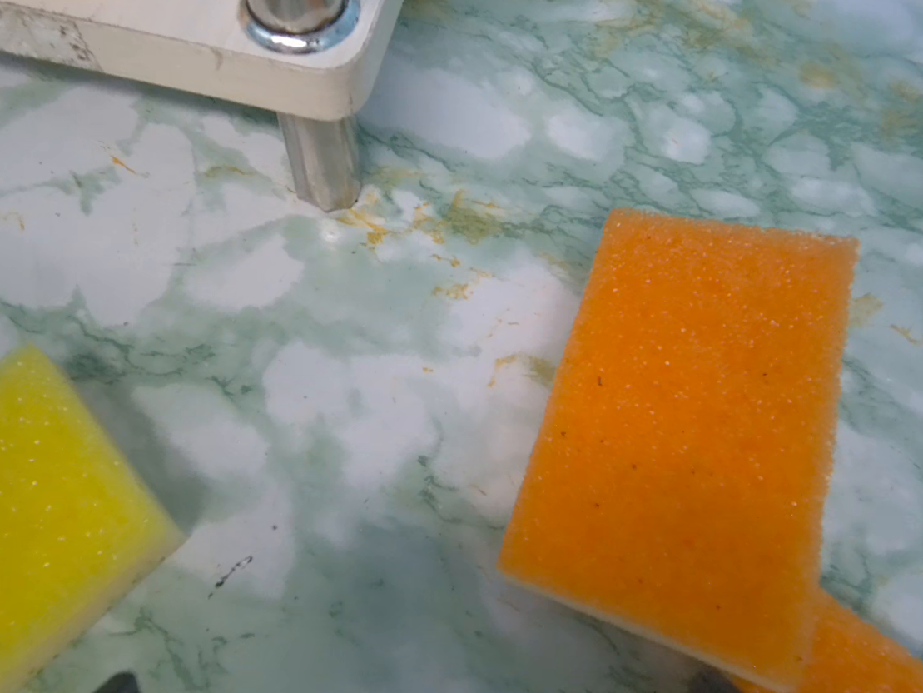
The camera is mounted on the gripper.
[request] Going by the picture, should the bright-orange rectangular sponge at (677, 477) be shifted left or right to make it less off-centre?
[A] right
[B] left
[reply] B
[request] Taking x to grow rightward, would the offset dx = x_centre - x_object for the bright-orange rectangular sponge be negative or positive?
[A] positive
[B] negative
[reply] B
